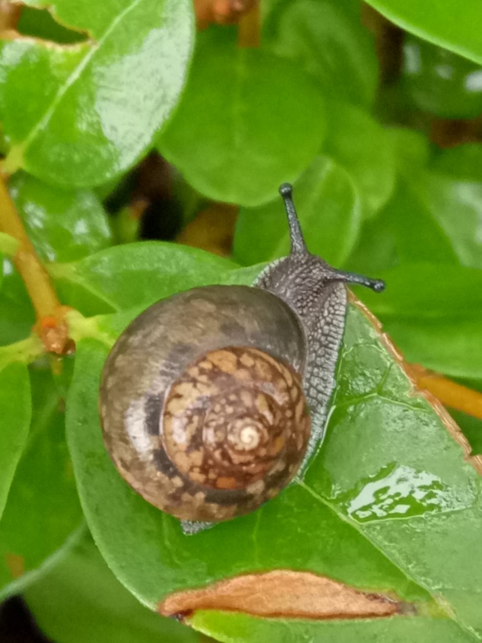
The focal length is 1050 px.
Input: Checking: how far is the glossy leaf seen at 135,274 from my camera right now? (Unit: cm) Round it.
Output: ~10 cm.
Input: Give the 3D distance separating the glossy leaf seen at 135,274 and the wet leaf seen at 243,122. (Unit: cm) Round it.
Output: ~2 cm.
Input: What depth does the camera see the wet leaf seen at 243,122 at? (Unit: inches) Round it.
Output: ~4 in.
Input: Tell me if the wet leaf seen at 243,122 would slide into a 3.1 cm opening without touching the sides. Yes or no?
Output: Yes.
